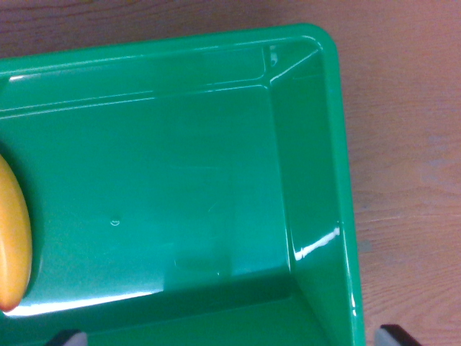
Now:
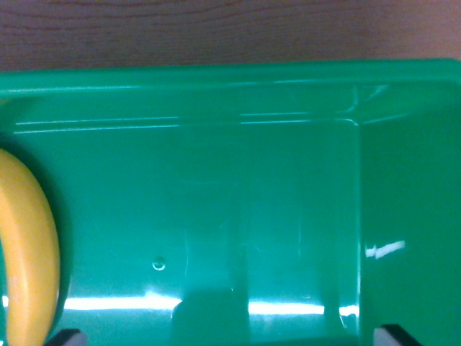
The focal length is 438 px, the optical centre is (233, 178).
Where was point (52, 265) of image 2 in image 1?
[21, 226]
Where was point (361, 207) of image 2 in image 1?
[279, 158]
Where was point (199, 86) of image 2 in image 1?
[108, 59]
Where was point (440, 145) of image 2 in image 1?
[311, 94]
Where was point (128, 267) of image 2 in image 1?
[88, 225]
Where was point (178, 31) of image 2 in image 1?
[110, 22]
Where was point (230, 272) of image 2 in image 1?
[175, 223]
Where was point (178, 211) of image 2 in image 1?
[126, 175]
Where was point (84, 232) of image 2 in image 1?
[48, 199]
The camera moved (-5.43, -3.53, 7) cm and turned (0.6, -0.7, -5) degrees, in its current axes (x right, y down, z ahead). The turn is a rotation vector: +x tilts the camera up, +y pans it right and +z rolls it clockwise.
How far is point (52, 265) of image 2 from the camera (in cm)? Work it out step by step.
Same point in image 1: (21, 226)
Lens distortion: small
Without the rotation = (21, 226) rotated by (-0.6, 0.7, 5) degrees = (24, 212)
Shift in y = 212 - 265 = -53 px
Pixels from centre = 212 - 178 = 34 px
Depth = (focal length * move down - pixels from centre * move ahead) / shift = (438 * (-3.53) - 34 * 7) / (-53) = (-1546.14 - 238) / (-53) = -1784.14 / (-53) = 33.7 cm
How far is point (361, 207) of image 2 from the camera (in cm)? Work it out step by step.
Same point in image 1: (279, 158)
Lens distortion: small
Without the rotation = (279, 158) rotated by (-0.6, 0.7, 5) degrees = (286, 167)
Shift in x = 286 - 361 = -75 px
Pixels from centre = 286 - 233 = 53 px
Depth = (focal length * move right - pixels from centre * move ahead) / shift = (438 * (-5.43) - 53 * 7) / (-75) = (-2378.34 - 371) / (-75) = -2749.34 / (-75) = 36.7 cm
